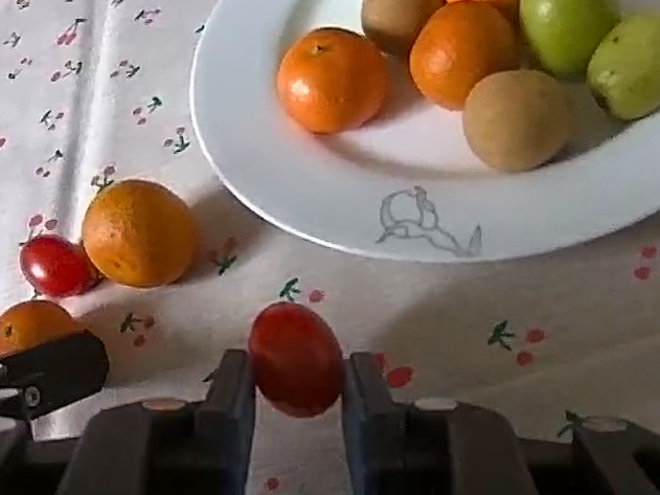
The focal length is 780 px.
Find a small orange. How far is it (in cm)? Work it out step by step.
Location: (330, 81)
Edge pixels: (276, 80), (386, 80)
Size in the image = 386 - 276 = 110 px
Actual size ≈ 3.3 cm
Distance = focal length × actual size / size in the image = 780 × 3.3 / 110 = 23.4 cm
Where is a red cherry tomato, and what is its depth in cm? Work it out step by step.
Location: (294, 354)
Edge pixels: (282, 302), (311, 416)
Size in the image = √((311 - 282)² + (416 - 302)²) = 118 px
Actual size ≈ 2.2 cm
Distance = focal length × actual size / size in the image = 780 × 2.2 / 118 = 14.5 cm
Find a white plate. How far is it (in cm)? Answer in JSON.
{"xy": [387, 188], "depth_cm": 21.0}
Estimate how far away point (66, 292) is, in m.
0.247
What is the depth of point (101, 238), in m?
0.223
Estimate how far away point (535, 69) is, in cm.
21.0
